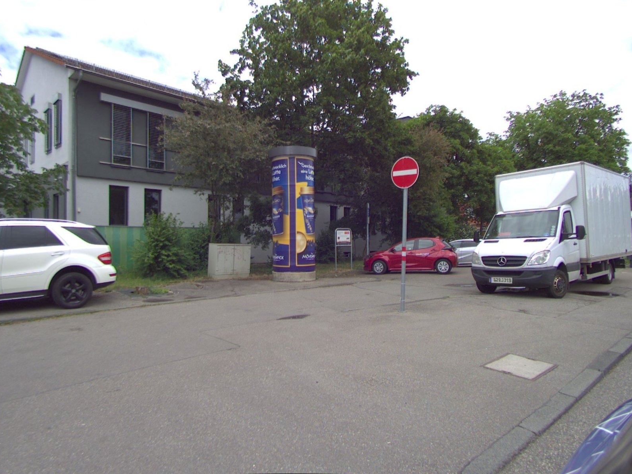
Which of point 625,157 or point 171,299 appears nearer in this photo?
point 171,299

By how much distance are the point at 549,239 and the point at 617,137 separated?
4312 centimetres

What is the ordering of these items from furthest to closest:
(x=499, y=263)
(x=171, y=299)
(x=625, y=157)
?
(x=625, y=157) → (x=499, y=263) → (x=171, y=299)

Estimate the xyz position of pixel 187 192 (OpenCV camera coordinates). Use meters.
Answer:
(-6.14, -2.01, 18.29)

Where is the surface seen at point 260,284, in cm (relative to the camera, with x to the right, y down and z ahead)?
(-163, 133, 1124)

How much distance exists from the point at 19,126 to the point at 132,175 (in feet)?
24.9

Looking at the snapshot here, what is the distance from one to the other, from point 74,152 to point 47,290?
917 cm

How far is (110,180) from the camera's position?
51.4 feet

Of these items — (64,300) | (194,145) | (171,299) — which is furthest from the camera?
(194,145)

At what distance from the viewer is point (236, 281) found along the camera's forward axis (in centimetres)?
1180

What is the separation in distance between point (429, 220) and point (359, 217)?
4.13m

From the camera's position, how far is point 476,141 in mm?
27551

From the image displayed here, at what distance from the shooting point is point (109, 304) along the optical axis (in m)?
8.32

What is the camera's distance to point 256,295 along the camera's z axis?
9784mm

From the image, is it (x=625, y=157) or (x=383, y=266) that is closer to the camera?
(x=383, y=266)

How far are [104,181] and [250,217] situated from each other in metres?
6.15

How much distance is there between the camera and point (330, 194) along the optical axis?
26.0 metres

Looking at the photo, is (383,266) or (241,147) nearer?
(241,147)

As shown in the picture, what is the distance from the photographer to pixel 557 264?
374 inches

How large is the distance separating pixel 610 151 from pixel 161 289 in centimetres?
4917

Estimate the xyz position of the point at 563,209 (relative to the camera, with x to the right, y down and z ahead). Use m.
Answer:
(6.24, -0.68, 10.31)

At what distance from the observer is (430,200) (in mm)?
23017

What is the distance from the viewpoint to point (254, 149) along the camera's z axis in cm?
1316
